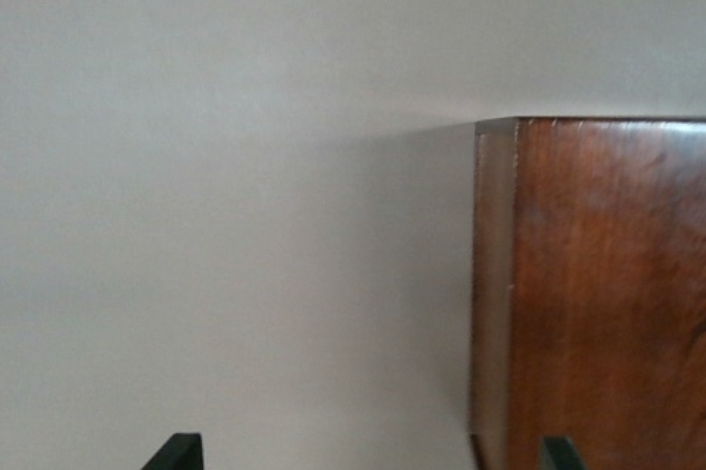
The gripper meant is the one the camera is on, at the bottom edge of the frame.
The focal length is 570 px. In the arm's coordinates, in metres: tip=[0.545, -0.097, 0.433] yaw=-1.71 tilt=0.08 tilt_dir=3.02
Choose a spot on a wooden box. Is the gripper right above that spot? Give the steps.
Wooden box: pixel (672, 295)
Going straight down, the gripper lands at: (396, 239)
Gap right in the image: about 0.194 m
Gap up in the image: about -0.011 m
Image right, in the arm's axes = (cos(yaw), sin(yaw)) = (cos(-1.71), sin(-1.71)) = (-0.139, -0.990)
Image up, in the arm's axes = (-sin(yaw), cos(yaw)) = (0.990, -0.139)
Move = gap right * image right + gap up * image up = 0.194 * (-0.139, -0.990) + (-0.011) * (0.990, -0.139) = (-0.038, -0.191) m
Target = tip + move = (0.545, -0.097) + (-0.038, -0.191) = (0.507, -0.288) m
Length of the move = sqrt((-0.038)^2 + (-0.191)^2) = 0.195 m
Lined up (within 0.02 m)? 0.195 >= 0.02, so no
